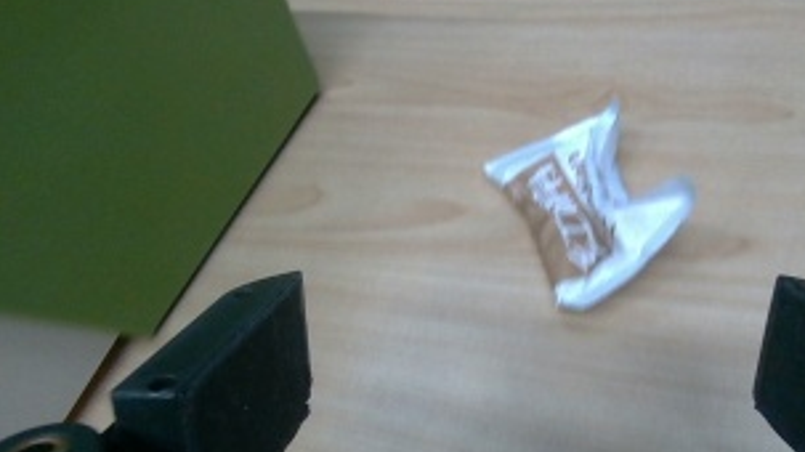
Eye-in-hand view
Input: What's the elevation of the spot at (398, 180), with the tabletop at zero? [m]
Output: 0.00
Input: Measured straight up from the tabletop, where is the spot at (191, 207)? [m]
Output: 0.02
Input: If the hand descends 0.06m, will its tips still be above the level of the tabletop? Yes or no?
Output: No
